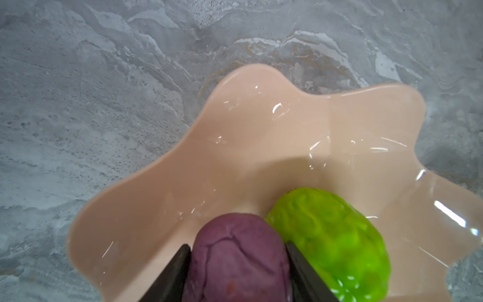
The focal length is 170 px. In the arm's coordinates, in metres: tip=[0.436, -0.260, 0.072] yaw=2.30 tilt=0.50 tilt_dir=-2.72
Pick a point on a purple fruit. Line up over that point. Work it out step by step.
Purple fruit: pixel (235, 274)
Spot straight below the gripper: (235, 253)
Error right in the image ≈ -0.004 m
Error up in the image ≈ 0.006 m, ignoring height (the point only appears below the landing spot because of the viewpoint)
Image right, in the arm's axes = (cos(yaw), sin(yaw)) = (cos(2.30), sin(2.30)) = (-0.666, 0.746)
Image up, in the arm's axes = (-sin(yaw), cos(yaw)) = (-0.746, -0.666)
Move = error right × image right + error up × image up = -0.004 × (-0.666, 0.746) + 0.006 × (-0.746, -0.666) = (-0.002, -0.007) m
Target = tip + move = (0.436, -0.260) + (-0.002, -0.007) = (0.434, -0.267) m
Length of the move = √((-0.002)² + (-0.007)²) = 0.007 m
Lined up before moving (within 0.02 m)? 0.007 < 0.02, so yes
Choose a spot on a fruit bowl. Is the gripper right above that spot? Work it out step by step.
Fruit bowl: pixel (156, 195)
Spot straight below the gripper: (235, 253)
Error right in the image ≈ -0.043 m
Error up in the image ≈ 0.030 m
Image right, in the arm's axes = (cos(yaw), sin(yaw)) = (cos(2.30), sin(2.30)) = (-0.666, 0.746)
Image up, in the arm's axes = (-sin(yaw), cos(yaw)) = (-0.746, -0.666)
Move = error right × image right + error up × image up = -0.043 × (-0.666, 0.746) + 0.030 × (-0.746, -0.666) = (0.006, -0.052) m
Target = tip + move = (0.436, -0.260) + (0.006, -0.052) = (0.442, -0.312) m
Length of the move = √(0.006² + (-0.052)²) = 0.052 m
Lined up (within 0.02 m)? 0.052 ≥ 0.02, so no
